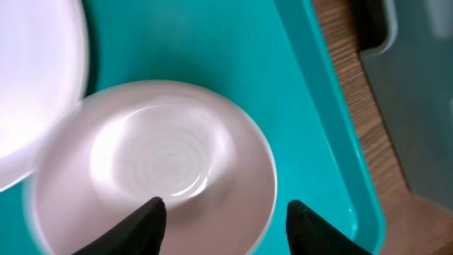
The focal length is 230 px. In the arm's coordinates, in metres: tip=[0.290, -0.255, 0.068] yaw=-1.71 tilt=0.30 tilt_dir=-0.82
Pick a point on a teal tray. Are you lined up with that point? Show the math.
Teal tray: pixel (241, 47)
Where the gripper would land: (208, 157)
Offset right in the picture ≈ 0.023 m
Offset up in the picture ≈ 0.072 m
Picture right, in the arm's axes = (cos(yaw), sin(yaw)) = (cos(-1.71), sin(-1.71)) = (-0.139, -0.990)
Picture up, in the arm's axes = (-sin(yaw), cos(yaw)) = (0.990, -0.139)
Move = offset right × picture right + offset up × picture up = 0.023 × (-0.139, -0.990) + 0.072 × (0.990, -0.139) = (0.068, -0.033) m
New position = tip + move = (0.290, -0.255) + (0.068, -0.033) = (0.358, -0.288) m
Distance to move = √(0.068² + (-0.033)²) = 0.076 m
Lined up (within 0.02 m)? 0.076 ≥ 0.02, so no
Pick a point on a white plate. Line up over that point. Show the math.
White plate: pixel (43, 35)
Where the gripper would land: (208, 157)
Offset right in the picture ≈ -0.089 m
Offset up in the picture ≈ 0.075 m
Picture right, in the arm's axes = (cos(yaw), sin(yaw)) = (cos(-1.71), sin(-1.71)) = (-0.139, -0.990)
Picture up, in the arm's axes = (-sin(yaw), cos(yaw)) = (0.990, -0.139)
Move = offset right × picture right + offset up × picture up = -0.089 × (-0.139, -0.990) + 0.075 × (0.990, -0.139) = (0.087, 0.078) m
New position = tip + move = (0.290, -0.255) + (0.087, 0.078) = (0.377, -0.177) m
Distance to move = √(0.087² + 0.078²) = 0.117 m
Already lined up (within 0.02 m)? 0.117 ≥ 0.02, so no
